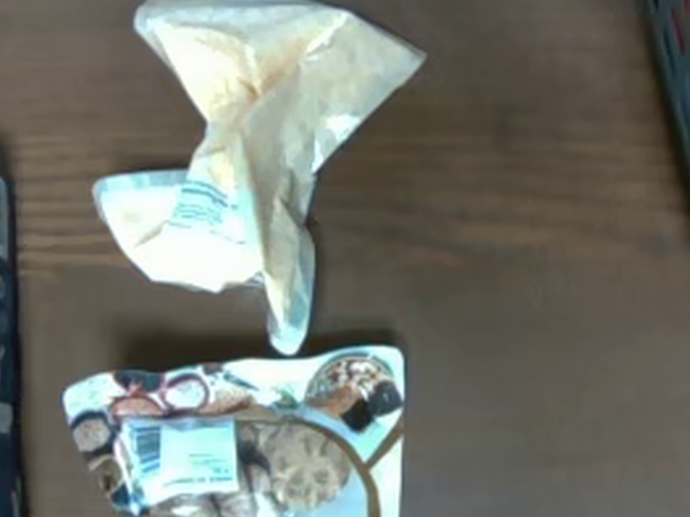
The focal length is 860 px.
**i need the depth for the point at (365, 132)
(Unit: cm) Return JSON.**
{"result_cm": 45.3}

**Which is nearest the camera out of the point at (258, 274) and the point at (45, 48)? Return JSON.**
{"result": "point at (258, 274)"}

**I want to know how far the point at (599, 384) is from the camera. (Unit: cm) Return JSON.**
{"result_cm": 40.8}

